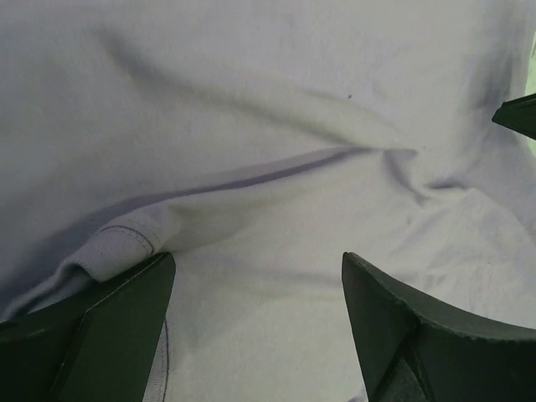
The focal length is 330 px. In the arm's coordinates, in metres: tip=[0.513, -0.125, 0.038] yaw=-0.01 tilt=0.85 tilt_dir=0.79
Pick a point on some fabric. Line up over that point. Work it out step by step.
Fabric: pixel (257, 140)
Where the gripper would land: (223, 239)
Offset right in the picture ~ 0.022 m
Offset up in the picture ~ 0.050 m
Picture right, in the arm's axes = (cos(yaw), sin(yaw)) = (cos(-0.01), sin(-0.01)) = (1.000, -0.010)
Picture up, in the arm's axes = (-sin(yaw), cos(yaw)) = (0.010, 1.000)
Move = offset right * picture right + offset up * picture up = 0.022 * (1.000, -0.010) + 0.050 * (0.010, 1.000) = (0.022, 0.050) m
Goal = tip + move = (0.513, -0.125) + (0.022, 0.050) = (0.535, -0.075) m
Distance to move = sqrt(0.022**2 + 0.050**2) = 0.055 m
Already lined up (within 0.02 m)? 0.055 >= 0.02, so no
